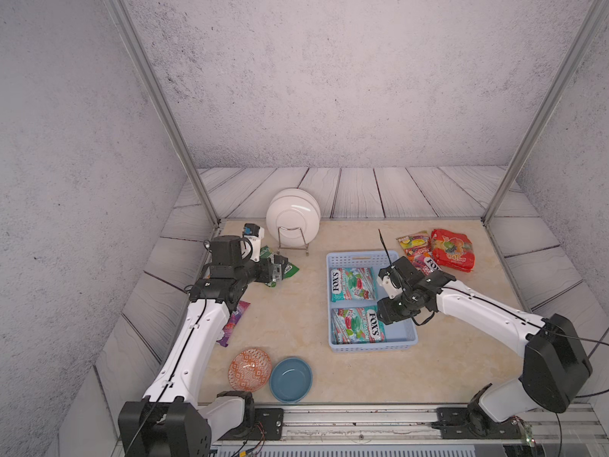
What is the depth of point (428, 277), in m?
0.629
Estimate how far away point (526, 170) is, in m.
1.016
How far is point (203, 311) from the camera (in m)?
0.508
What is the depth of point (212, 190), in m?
1.158
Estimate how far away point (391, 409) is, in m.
0.778
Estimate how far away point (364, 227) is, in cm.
121.7
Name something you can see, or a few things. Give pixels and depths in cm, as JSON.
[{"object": "white plate", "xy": [294, 214], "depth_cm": 103.4}, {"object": "orange patterned bowl", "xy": [249, 369], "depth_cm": 83.3}, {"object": "blue ceramic bowl", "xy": [291, 379], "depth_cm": 81.3}, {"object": "wire plate stand", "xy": [306, 247], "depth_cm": 110.8}]
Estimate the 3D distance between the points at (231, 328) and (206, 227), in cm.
50.7
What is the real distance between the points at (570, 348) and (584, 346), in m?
0.494
